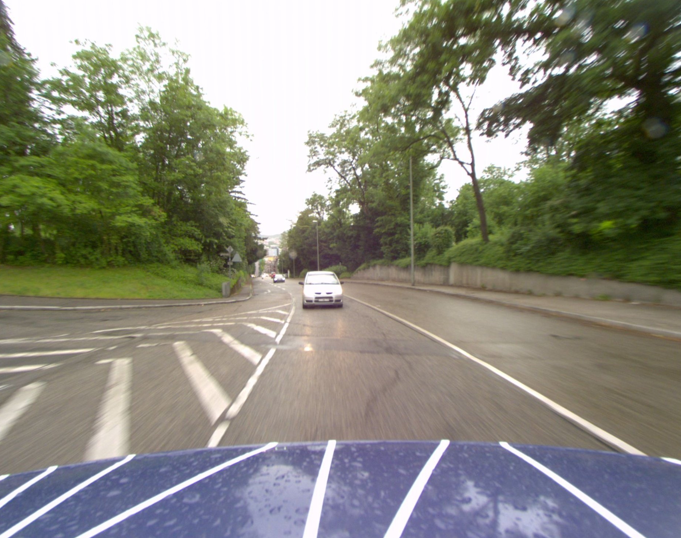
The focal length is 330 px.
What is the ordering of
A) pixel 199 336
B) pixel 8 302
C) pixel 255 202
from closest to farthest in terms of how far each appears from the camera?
pixel 199 336, pixel 8 302, pixel 255 202

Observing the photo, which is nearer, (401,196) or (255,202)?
(401,196)

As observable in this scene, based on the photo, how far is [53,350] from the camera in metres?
7.20

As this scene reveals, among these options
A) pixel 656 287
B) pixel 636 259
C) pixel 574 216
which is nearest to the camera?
pixel 656 287

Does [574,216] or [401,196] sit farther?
[401,196]

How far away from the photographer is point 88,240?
19261 millimetres

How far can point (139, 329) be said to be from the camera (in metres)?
9.77

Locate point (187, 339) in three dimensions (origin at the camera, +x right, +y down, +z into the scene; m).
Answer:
(-3.79, 1.73, 8.14)

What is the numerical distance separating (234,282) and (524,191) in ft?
73.7

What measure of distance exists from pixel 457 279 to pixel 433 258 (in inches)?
147

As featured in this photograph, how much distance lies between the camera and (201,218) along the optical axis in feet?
84.6

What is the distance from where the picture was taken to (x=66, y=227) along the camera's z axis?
1783cm

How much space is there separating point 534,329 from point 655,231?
6114mm

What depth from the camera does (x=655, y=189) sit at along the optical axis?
10.7m

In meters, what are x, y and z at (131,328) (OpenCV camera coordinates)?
(-6.28, 1.78, 9.87)

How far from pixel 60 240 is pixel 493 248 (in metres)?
22.8

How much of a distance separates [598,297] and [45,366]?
1500 centimetres

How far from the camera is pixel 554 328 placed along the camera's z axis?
8.17m

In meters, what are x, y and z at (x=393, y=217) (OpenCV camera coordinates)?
(4.94, -4.82, 31.41)

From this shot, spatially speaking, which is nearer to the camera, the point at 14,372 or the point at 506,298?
the point at 14,372

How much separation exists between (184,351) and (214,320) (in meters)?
4.41

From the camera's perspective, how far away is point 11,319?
35.3 ft

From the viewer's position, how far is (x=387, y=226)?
31411 millimetres
